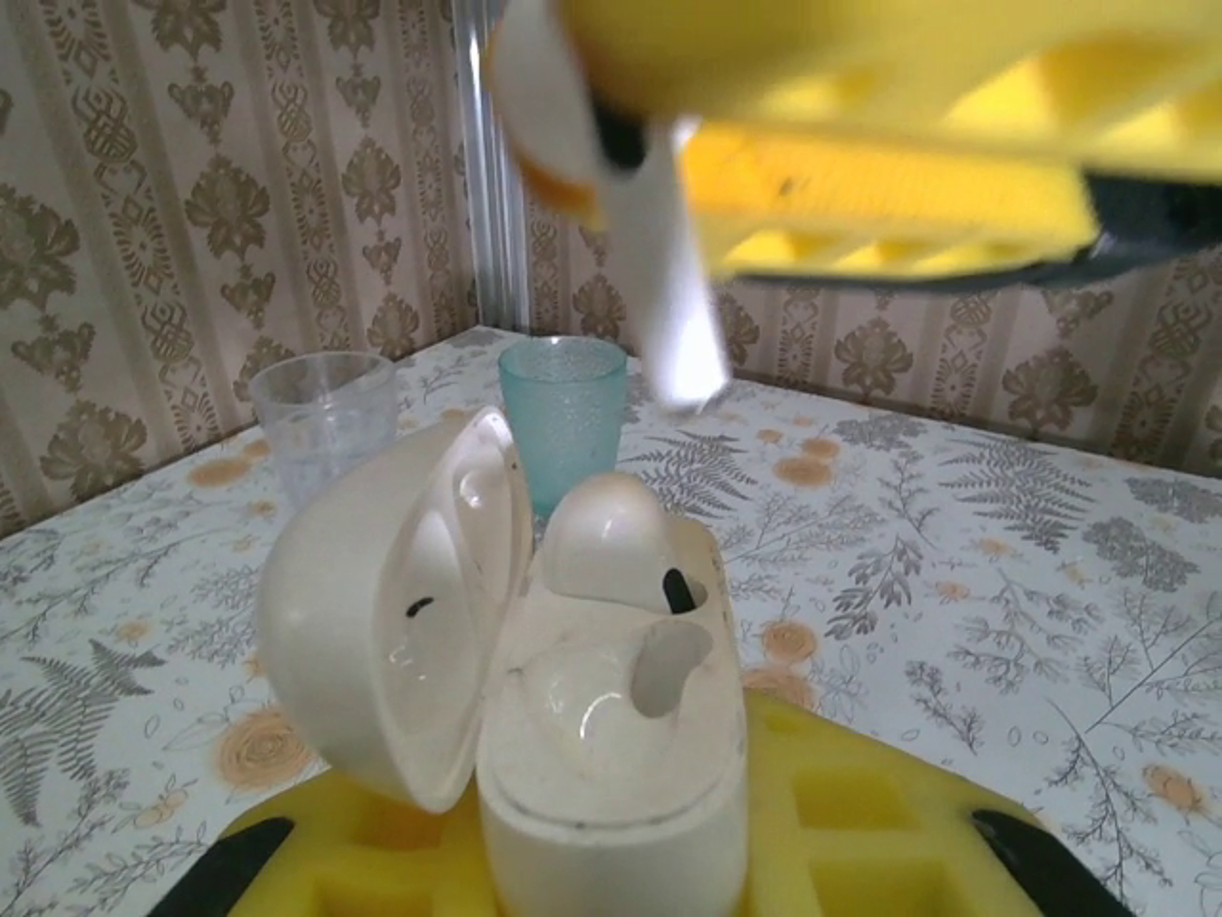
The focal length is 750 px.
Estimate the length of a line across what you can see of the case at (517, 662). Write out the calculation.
Actual size ≈ 3.7 cm
Endpoints: (264, 662), (737, 662)
Apparent size = 737 - 264 = 473 px
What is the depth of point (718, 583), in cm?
7.5
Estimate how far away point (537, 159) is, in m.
0.05
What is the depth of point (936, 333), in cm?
62.3
